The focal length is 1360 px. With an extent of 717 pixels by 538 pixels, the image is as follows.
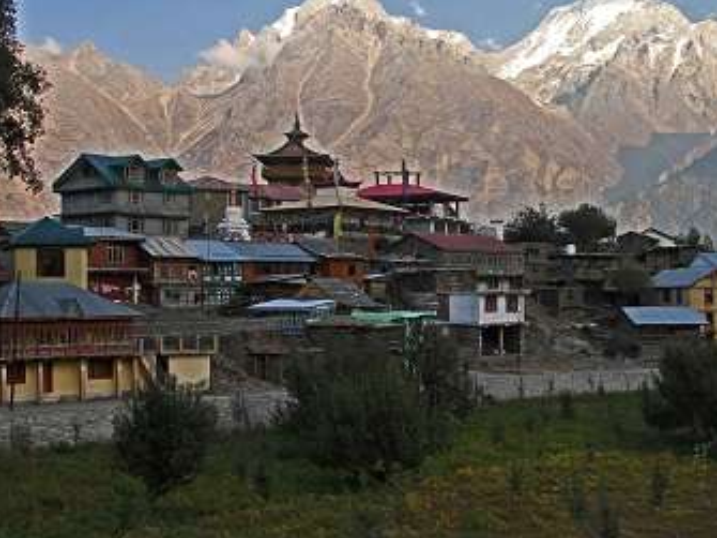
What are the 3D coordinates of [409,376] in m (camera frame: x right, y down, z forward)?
(1.25, 2.59, 33.03)

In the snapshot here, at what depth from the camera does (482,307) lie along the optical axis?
6366 centimetres

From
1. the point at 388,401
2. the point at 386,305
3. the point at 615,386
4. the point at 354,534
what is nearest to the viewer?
the point at 354,534

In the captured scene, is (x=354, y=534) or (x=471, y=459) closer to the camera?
(x=354, y=534)

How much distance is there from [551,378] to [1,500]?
3170 centimetres

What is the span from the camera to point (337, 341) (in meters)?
42.3

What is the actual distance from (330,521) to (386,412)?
14.5ft

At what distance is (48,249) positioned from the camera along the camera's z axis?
54.3 m

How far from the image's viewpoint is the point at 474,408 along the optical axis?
40.6m

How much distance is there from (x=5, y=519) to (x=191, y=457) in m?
3.23

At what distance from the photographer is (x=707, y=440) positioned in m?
36.7

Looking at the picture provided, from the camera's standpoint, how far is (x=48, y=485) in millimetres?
27271

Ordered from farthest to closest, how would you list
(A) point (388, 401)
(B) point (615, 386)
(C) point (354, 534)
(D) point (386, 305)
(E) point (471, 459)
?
(D) point (386, 305) → (B) point (615, 386) → (E) point (471, 459) → (A) point (388, 401) → (C) point (354, 534)

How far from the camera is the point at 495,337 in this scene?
2568 inches

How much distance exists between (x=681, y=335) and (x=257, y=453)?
41748 mm

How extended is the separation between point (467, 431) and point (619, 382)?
18.8 metres

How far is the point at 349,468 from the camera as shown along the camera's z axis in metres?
27.3

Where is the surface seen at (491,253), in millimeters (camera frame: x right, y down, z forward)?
(6865, -769, 70008)

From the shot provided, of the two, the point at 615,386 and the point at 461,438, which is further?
the point at 615,386

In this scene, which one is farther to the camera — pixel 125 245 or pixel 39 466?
pixel 125 245

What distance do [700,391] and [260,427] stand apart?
12.0 metres

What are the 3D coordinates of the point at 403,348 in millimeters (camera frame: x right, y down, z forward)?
(1377, 2401, 41389)

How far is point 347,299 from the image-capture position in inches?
2398
